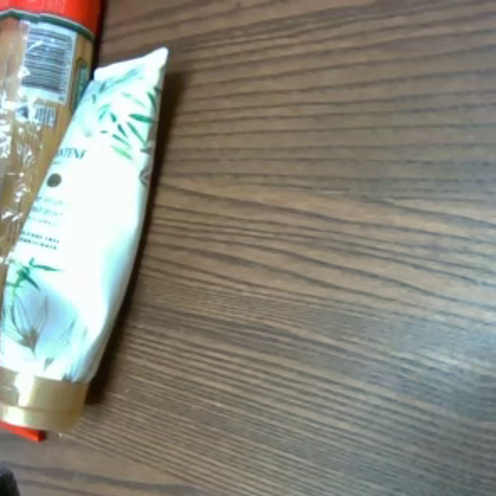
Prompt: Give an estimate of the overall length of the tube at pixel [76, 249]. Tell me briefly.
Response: 20.0 centimeters.

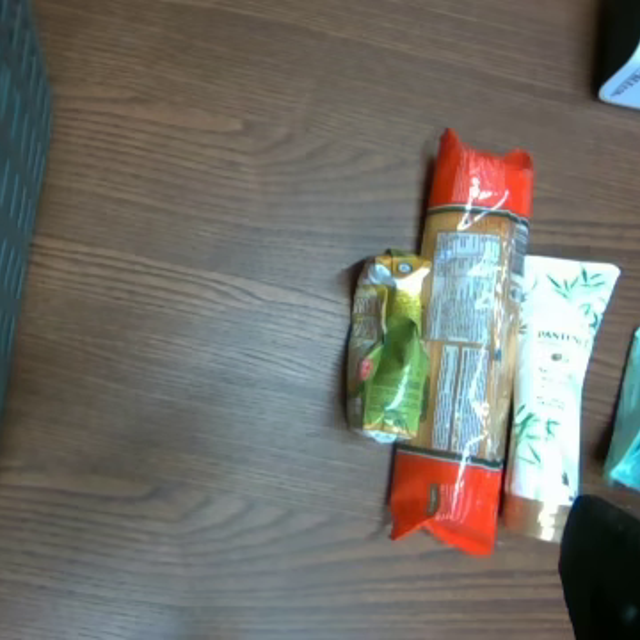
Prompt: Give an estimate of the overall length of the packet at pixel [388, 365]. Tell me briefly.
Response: 12.8 centimeters.

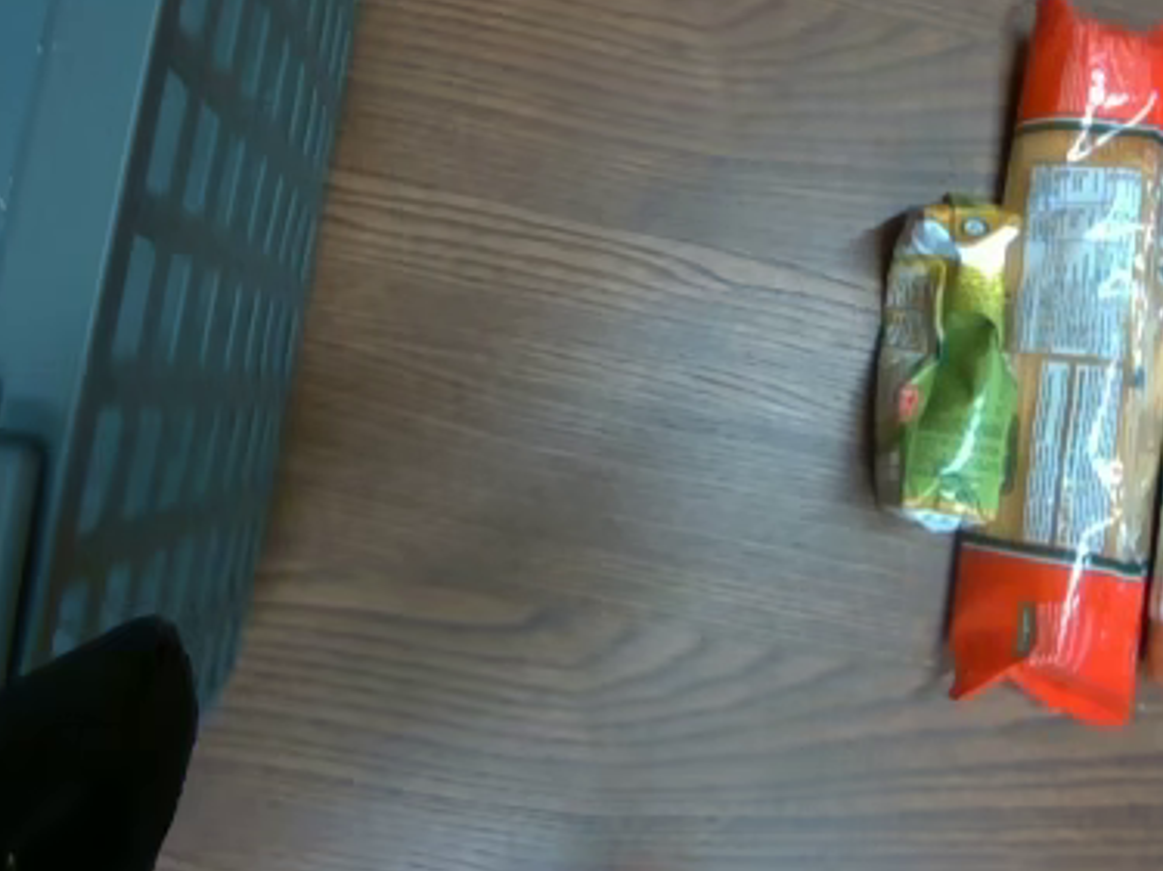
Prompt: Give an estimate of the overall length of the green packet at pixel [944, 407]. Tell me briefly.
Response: 12.5 centimeters.

